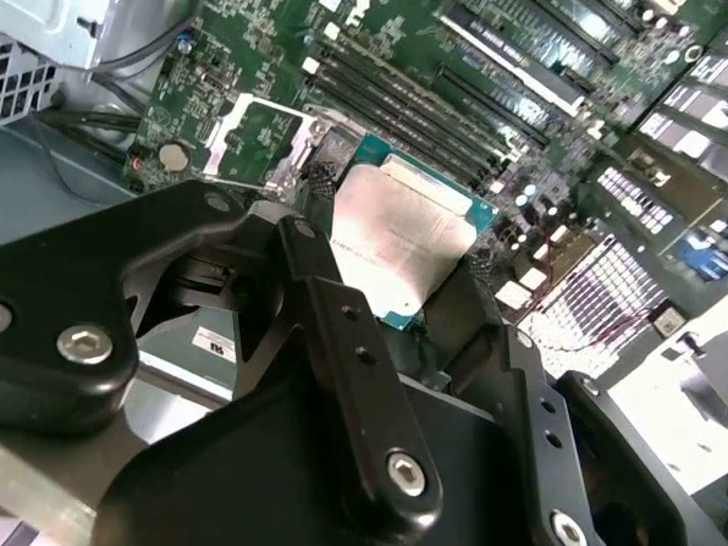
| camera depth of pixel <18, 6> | 222 mm |
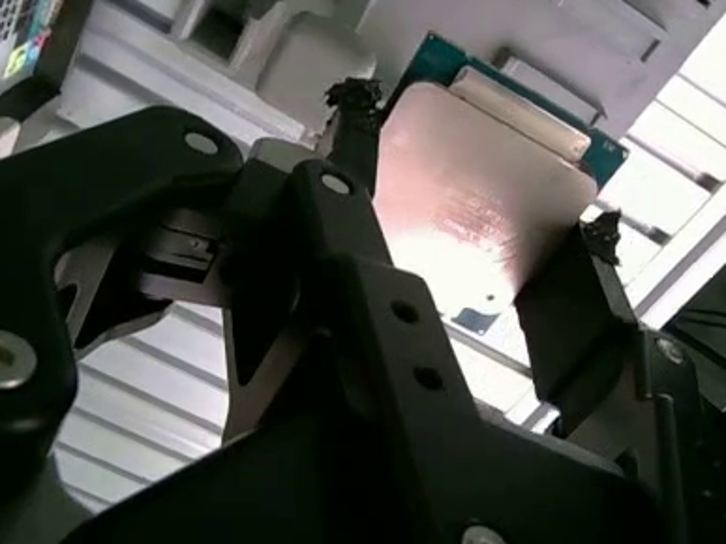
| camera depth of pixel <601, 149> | 144 mm |
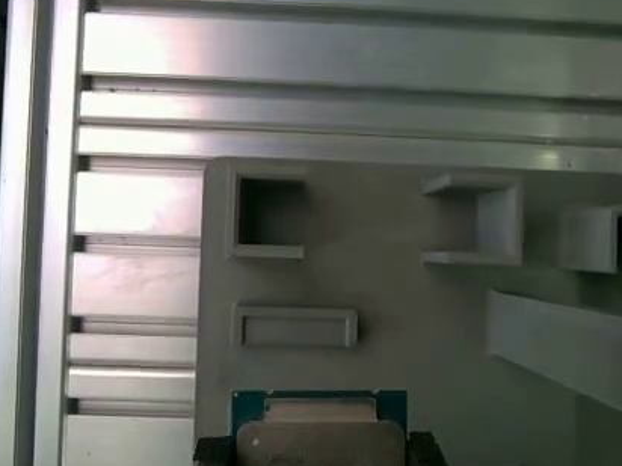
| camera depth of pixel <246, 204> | 287 mm |
